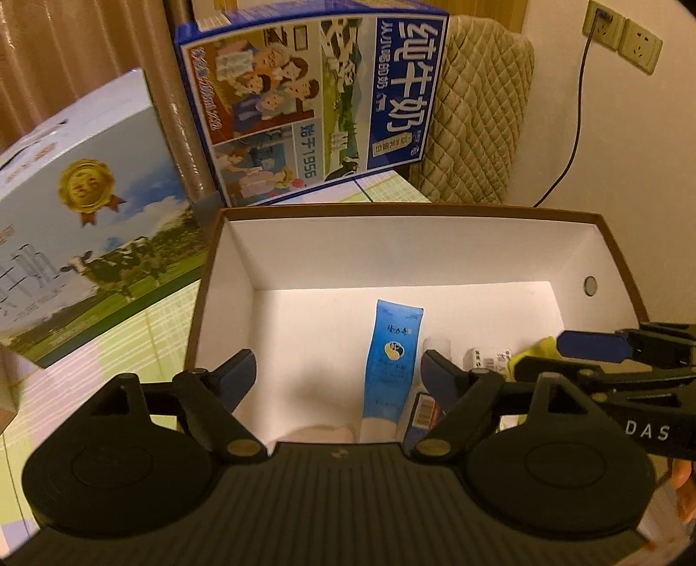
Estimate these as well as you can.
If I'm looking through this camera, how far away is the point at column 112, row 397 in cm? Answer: 7.4 cm
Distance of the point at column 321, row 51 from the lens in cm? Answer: 25.2 cm
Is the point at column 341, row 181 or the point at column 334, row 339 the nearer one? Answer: The point at column 334, row 339
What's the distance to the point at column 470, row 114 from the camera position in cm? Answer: 48.1 cm
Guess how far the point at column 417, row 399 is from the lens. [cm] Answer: 23.6 cm
